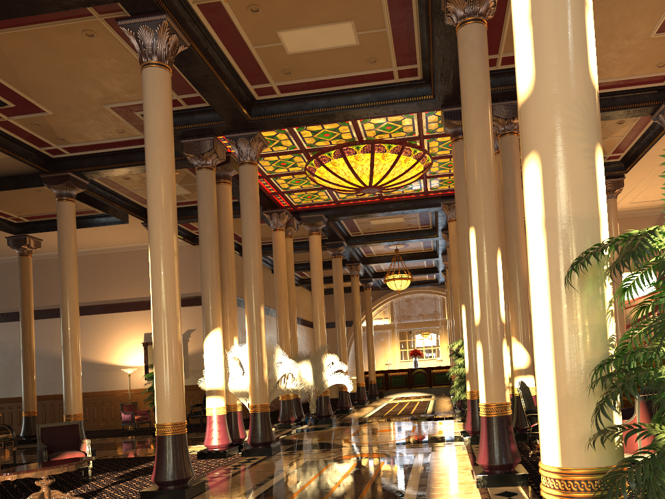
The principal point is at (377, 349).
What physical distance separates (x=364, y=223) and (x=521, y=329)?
32.6 ft

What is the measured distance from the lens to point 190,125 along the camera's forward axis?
1004cm

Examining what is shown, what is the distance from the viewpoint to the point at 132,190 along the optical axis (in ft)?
45.2

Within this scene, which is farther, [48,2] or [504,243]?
[504,243]

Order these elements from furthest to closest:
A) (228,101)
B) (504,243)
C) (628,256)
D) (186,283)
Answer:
(186,283), (504,243), (228,101), (628,256)

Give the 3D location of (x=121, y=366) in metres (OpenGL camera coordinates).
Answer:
(-8.81, -0.57, -19.45)

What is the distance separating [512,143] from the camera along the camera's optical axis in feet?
32.3

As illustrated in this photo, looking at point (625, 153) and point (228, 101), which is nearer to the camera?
point (228, 101)

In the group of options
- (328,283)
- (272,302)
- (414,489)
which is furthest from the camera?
(328,283)

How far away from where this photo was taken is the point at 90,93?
9.17 meters

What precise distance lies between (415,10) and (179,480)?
22.3ft

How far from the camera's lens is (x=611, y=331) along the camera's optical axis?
240 cm

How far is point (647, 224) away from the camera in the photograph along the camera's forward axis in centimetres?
1966

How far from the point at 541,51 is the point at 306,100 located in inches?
321

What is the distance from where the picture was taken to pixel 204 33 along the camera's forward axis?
25.3 ft

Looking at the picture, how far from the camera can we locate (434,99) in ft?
31.4

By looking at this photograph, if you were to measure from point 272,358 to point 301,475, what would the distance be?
3583mm

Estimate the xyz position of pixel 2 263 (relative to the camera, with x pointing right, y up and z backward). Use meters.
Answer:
(-13.37, 3.08, -20.09)

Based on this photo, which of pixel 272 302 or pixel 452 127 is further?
pixel 272 302

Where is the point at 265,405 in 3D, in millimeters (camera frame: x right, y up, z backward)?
(-2008, -1012, -10280)

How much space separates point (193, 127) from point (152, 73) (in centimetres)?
315

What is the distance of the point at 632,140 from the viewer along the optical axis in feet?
42.1

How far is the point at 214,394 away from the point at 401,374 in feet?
62.6
